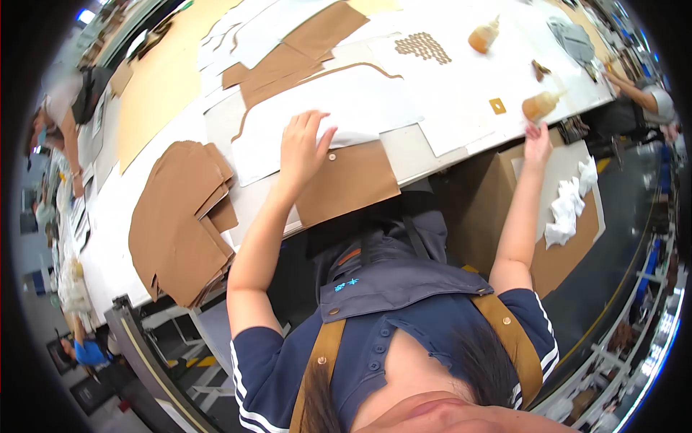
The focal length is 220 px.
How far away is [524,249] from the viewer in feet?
1.141

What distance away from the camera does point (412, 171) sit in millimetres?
427

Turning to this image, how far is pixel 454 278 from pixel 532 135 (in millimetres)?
427

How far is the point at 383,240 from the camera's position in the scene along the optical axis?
0.539 metres

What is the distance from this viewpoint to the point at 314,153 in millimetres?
345

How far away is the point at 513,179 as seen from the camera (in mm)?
454

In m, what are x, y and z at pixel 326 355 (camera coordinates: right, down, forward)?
(-0.034, 0.157, 0.211)

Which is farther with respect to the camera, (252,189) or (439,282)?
(252,189)

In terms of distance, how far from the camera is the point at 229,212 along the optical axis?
0.426 metres

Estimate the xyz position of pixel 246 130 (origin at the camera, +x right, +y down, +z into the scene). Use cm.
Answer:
(-24.7, -19.0, 42.6)

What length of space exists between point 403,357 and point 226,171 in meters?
0.461

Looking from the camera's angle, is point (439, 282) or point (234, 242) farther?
point (234, 242)

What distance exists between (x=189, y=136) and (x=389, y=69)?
1.705ft

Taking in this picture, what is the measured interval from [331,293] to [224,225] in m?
0.297

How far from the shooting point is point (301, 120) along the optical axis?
34.2 cm

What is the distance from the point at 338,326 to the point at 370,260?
0.233m

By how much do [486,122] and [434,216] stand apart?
29.4 centimetres

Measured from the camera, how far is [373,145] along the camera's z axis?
421 millimetres

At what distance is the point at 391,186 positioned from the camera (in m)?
0.423

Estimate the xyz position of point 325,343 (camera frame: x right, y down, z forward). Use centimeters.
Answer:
(-3.7, 15.0, 22.7)
